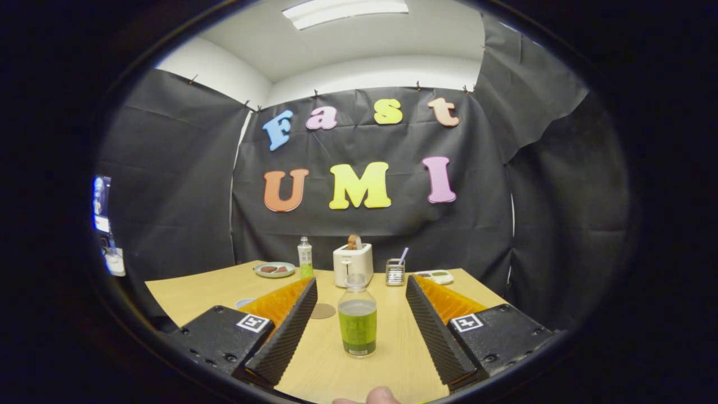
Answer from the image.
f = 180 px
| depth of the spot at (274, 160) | 108.6 cm. |
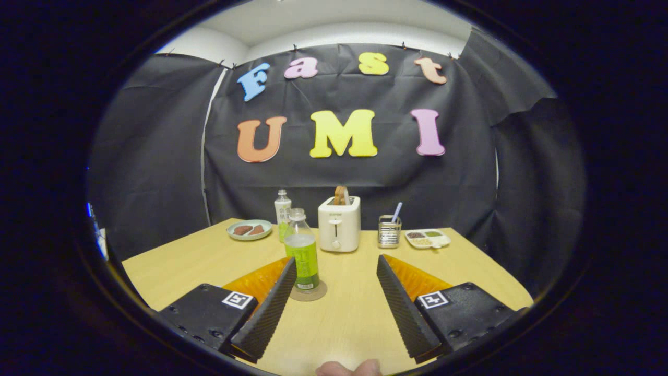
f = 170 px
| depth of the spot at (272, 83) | 78.4 cm. |
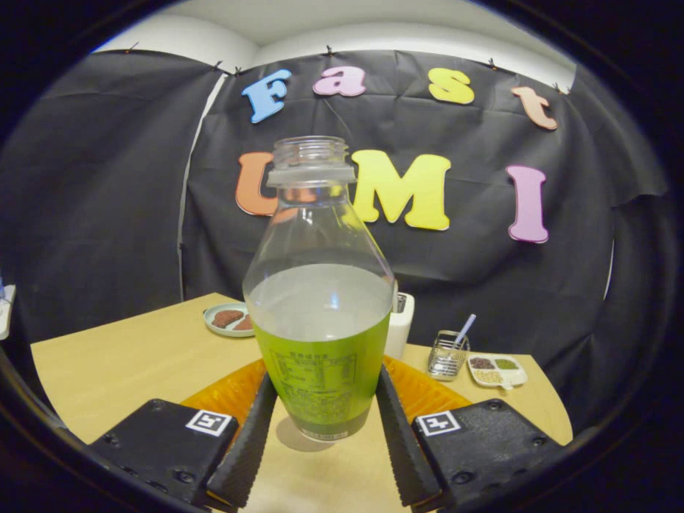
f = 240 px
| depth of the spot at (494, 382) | 36.0 cm. |
